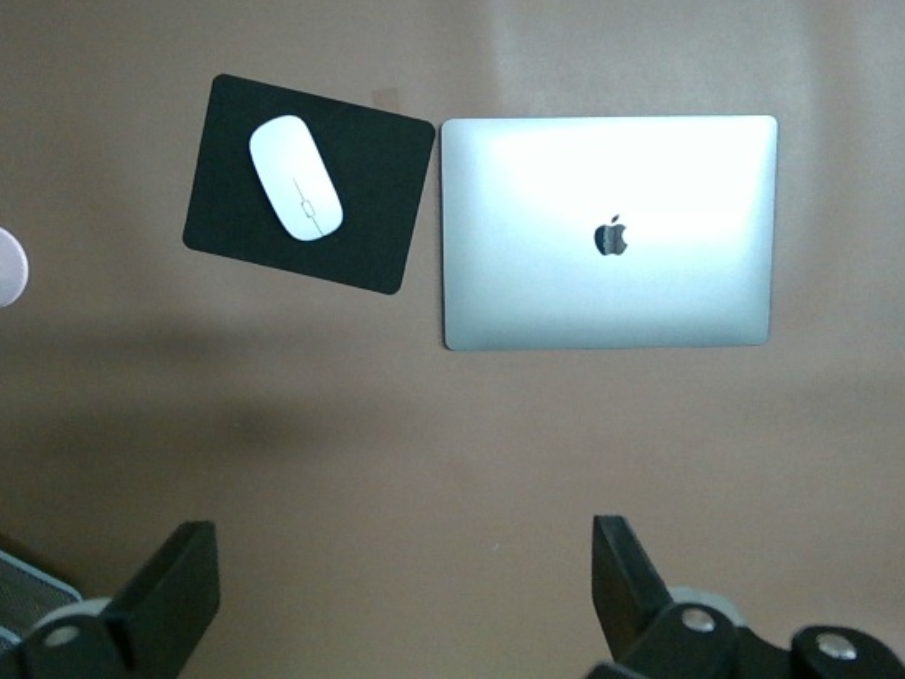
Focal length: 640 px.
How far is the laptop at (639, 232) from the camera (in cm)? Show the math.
Real span ≈ 30.2 cm
Edge pixels: (442, 235), (772, 230)
Span in the image = √((772 - 442)² + (235 - 230)²) = 330 px
Distance = focal length × real span / span in the image = 640 × 30.2 / 330 = 58.6 cm
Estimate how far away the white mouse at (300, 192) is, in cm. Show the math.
Real span ≈ 11.2 cm
Edge pixels: (270, 120), (319, 237)
Span in the image = √((319 - 270)² + (237 - 120)²) = 127 px
Distance = focal length × real span / span in the image = 640 × 11.2 / 127 = 56.4 cm
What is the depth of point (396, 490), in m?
0.623
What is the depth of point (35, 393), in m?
0.614
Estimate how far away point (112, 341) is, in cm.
60.8
